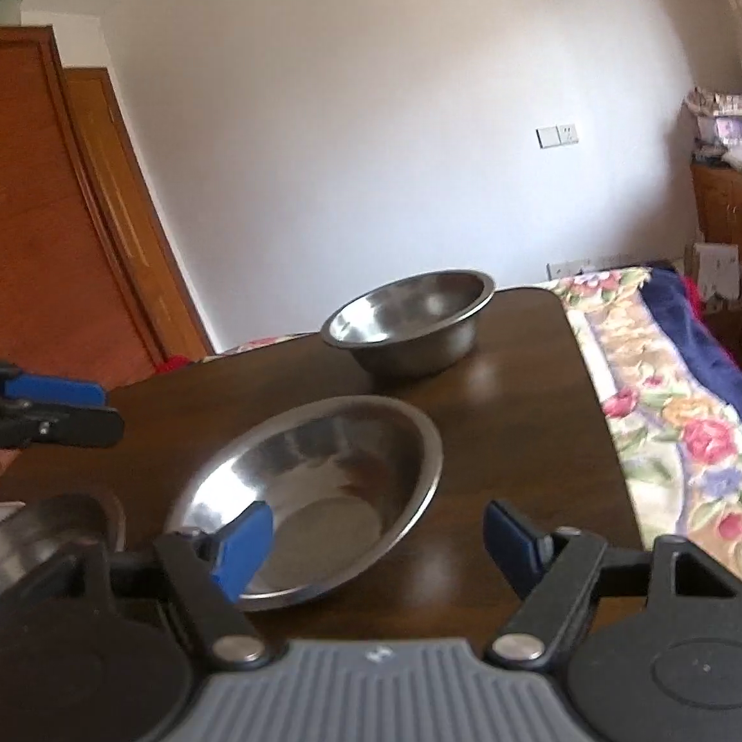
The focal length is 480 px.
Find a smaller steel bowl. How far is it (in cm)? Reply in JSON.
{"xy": [408, 345], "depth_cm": 28.6}
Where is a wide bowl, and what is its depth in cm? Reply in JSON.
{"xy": [344, 473], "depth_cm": 21.8}
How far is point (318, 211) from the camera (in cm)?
199.0
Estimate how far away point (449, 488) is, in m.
0.216
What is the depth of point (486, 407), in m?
0.261
